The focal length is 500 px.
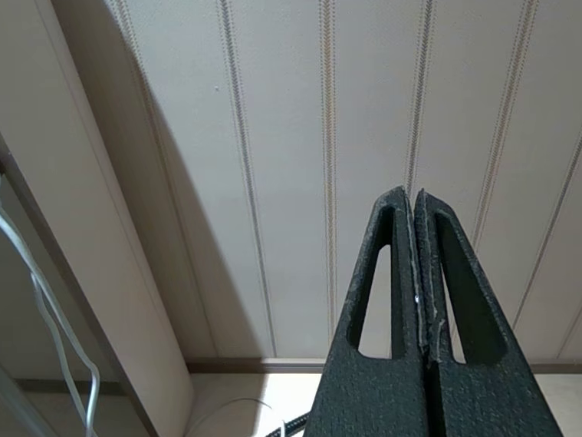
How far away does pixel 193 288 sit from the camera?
963 mm

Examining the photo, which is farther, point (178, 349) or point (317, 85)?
point (178, 349)

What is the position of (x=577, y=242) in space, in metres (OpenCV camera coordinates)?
(0.459, 0.038, 0.738)

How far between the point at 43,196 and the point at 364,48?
39.9 cm

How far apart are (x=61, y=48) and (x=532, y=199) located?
652 mm

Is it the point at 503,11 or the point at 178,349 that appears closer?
the point at 503,11

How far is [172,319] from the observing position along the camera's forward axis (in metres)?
1.032

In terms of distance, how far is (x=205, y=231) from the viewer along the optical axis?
0.862 metres

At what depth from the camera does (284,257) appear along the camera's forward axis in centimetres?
87.3

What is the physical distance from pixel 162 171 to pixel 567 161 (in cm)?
59.3

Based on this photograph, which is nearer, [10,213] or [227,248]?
[10,213]

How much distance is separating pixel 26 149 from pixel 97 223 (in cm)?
17.3

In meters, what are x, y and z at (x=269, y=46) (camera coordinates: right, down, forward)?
(-0.024, -0.213, 0.630)

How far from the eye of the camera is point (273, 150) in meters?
0.732

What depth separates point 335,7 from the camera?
1.912 feet

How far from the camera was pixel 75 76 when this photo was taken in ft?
2.155

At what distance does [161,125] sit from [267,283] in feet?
1.127

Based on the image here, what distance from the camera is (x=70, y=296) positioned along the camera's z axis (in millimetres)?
691

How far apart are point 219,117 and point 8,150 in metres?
0.268

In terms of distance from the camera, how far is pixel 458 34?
57.2 centimetres

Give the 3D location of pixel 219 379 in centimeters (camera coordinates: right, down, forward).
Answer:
(-14.8, 34.5, 109.8)
